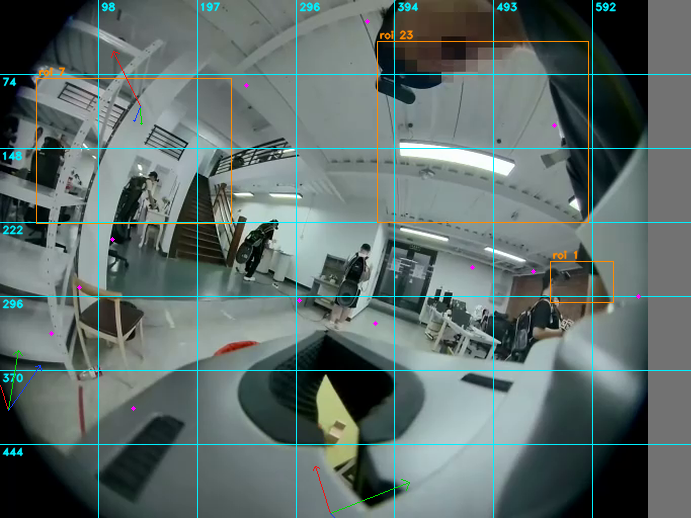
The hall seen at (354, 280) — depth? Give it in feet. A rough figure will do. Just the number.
9
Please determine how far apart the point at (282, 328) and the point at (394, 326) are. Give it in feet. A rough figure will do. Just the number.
10
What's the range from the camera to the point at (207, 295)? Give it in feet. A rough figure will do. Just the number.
5
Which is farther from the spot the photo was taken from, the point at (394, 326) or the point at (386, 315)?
point at (386, 315)
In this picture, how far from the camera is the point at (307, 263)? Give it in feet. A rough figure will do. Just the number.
13
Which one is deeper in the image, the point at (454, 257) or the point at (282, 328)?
point at (454, 257)
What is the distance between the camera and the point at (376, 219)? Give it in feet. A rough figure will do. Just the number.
11
